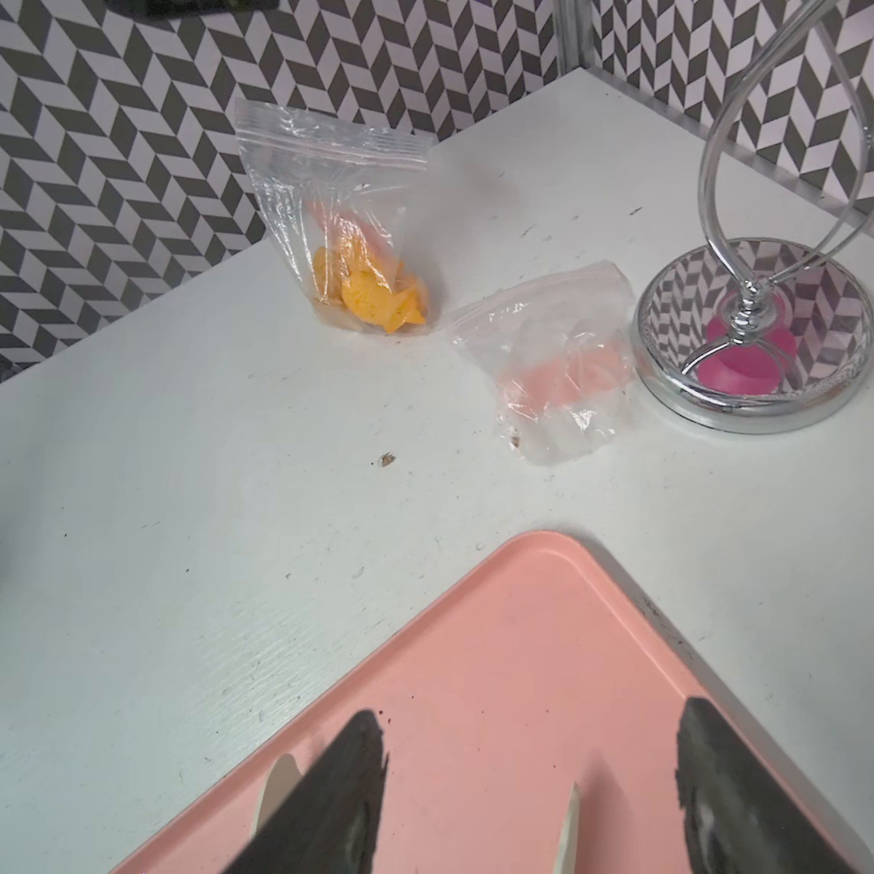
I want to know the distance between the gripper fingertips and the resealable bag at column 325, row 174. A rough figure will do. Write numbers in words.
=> four hundred two millimetres
